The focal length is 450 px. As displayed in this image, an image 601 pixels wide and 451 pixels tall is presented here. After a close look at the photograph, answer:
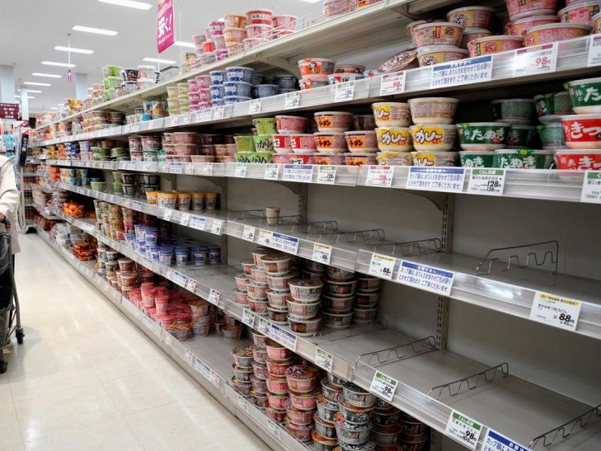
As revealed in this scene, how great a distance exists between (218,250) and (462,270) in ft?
7.12

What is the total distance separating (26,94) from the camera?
19.5m

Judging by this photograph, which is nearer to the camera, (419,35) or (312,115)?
(419,35)

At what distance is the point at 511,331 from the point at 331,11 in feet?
4.32

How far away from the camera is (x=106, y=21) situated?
375 inches

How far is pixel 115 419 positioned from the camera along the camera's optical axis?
7.74 feet

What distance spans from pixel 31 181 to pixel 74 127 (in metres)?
4.52

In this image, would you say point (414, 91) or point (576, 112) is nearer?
point (576, 112)

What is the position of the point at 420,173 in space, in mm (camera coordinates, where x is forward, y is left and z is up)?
(1293, -335, 147)

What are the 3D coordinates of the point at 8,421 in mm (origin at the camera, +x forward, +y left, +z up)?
(2311, 1530, -1028)

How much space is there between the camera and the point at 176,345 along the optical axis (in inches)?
113

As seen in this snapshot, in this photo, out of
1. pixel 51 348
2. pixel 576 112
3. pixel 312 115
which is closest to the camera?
pixel 576 112

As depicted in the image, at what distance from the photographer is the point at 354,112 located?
207 cm

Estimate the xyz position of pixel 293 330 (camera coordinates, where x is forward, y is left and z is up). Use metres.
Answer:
(1.94, 0.03, -0.45)

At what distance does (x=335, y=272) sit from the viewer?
77.8 inches

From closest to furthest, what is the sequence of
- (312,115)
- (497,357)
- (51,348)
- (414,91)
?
(414,91)
(497,357)
(312,115)
(51,348)

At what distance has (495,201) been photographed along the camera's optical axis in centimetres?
162

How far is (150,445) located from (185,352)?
68 cm

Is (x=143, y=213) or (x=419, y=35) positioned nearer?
(x=419, y=35)

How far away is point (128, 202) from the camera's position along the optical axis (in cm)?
364

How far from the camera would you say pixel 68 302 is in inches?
170

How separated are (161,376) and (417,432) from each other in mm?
1676

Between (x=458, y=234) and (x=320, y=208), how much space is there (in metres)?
0.85
